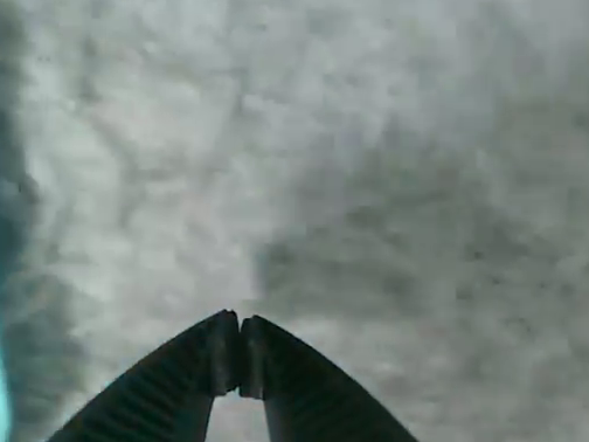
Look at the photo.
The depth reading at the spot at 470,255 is one hundred seventeen millimetres.
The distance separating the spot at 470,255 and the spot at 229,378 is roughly sixty millimetres.
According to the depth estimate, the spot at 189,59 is one hundred one millimetres from the camera.
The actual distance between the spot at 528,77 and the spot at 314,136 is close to forty millimetres.
